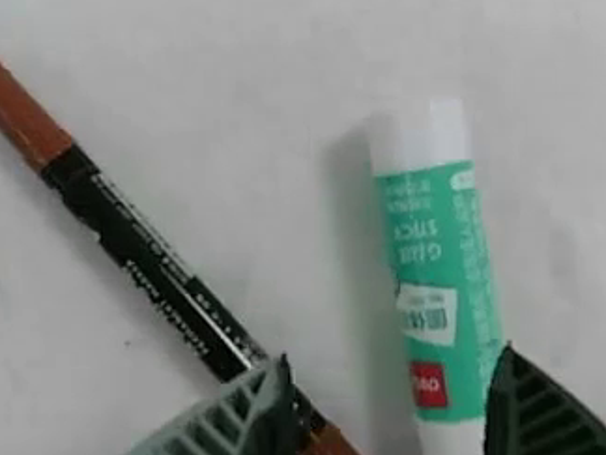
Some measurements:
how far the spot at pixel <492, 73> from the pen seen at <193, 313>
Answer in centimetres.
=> Straight line: 8.3 centimeters.
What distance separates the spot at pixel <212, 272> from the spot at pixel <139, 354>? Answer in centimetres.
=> About 2.5 centimeters, straight-line.
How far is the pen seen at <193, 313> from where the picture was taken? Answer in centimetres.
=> Its depth is about 18.2 centimeters.
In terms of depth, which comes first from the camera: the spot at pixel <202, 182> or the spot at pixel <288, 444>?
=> The spot at pixel <288, 444> is the nearer one.
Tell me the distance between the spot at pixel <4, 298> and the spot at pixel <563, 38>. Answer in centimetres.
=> It's about 13.6 centimeters.
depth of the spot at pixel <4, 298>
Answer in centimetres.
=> The camera is 19.4 centimeters from the spot at pixel <4, 298>.
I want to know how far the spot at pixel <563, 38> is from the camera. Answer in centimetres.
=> The spot at pixel <563, 38> sits about 18.0 centimeters away.
